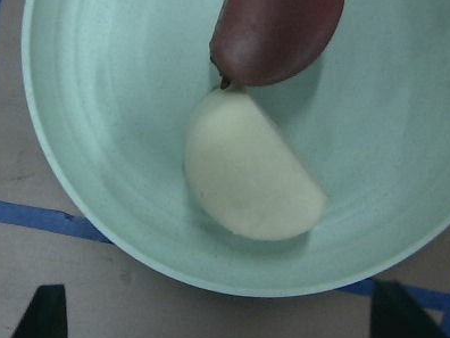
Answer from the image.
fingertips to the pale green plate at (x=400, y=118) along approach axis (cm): 7.6
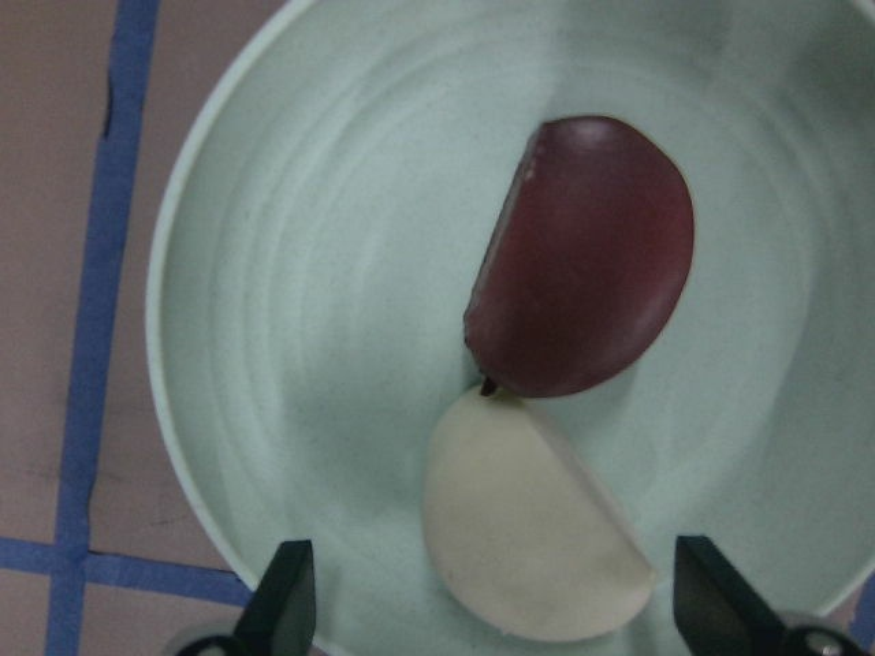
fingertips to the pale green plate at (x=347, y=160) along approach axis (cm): 0.9
